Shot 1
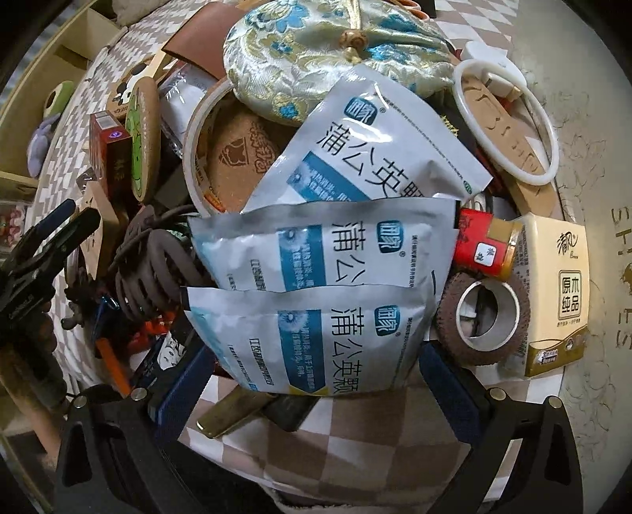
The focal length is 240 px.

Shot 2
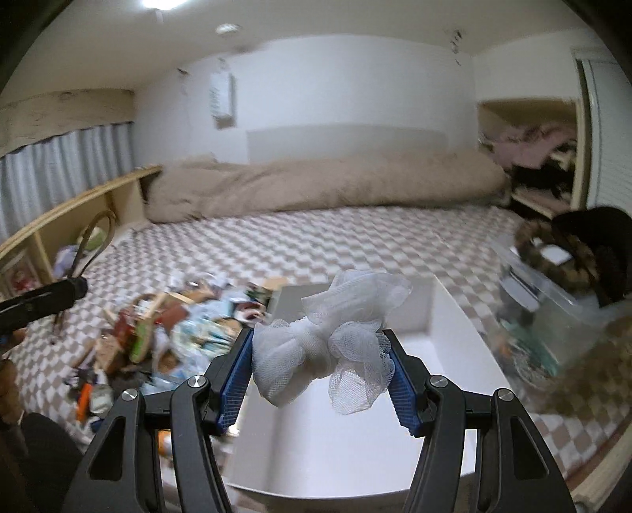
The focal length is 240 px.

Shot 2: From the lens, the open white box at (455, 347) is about 269 mm away.
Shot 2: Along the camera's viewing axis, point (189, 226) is 969 mm out.
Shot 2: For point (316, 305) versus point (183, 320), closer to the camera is point (316, 305).
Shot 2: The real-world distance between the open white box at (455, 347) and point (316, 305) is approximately 254 mm.
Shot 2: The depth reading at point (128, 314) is 361 mm.
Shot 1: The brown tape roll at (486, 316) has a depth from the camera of 92 mm.
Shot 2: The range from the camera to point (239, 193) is 1023 mm.
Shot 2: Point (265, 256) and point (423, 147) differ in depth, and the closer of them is point (265, 256).
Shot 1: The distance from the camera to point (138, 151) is 109 mm.
